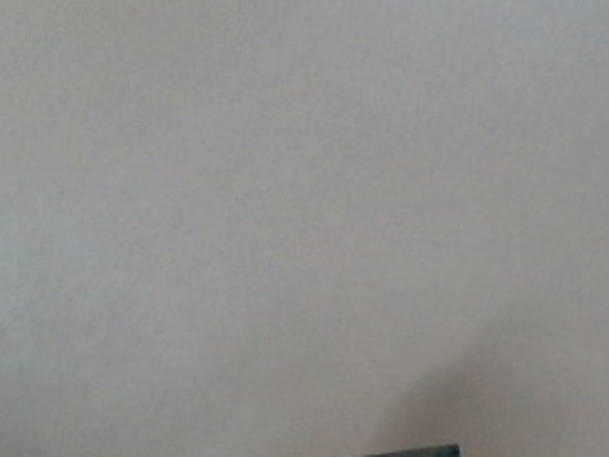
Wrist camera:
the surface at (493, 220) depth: 17.5 inches
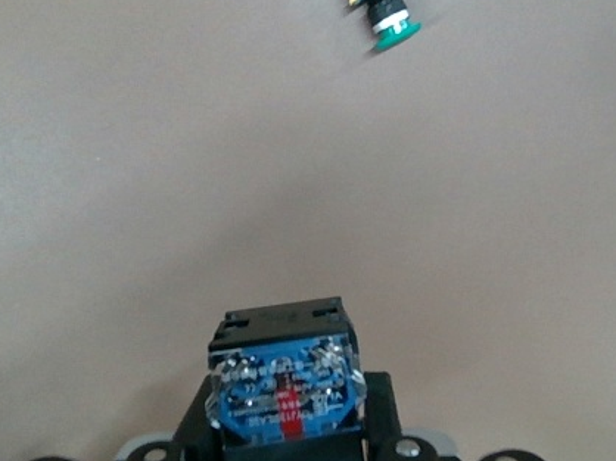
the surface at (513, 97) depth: 17.4 inches
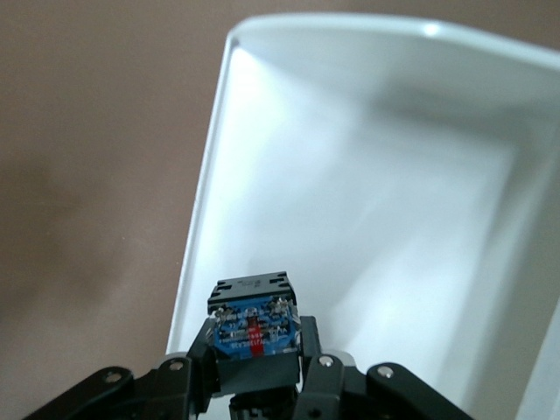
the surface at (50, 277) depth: 12.9 inches
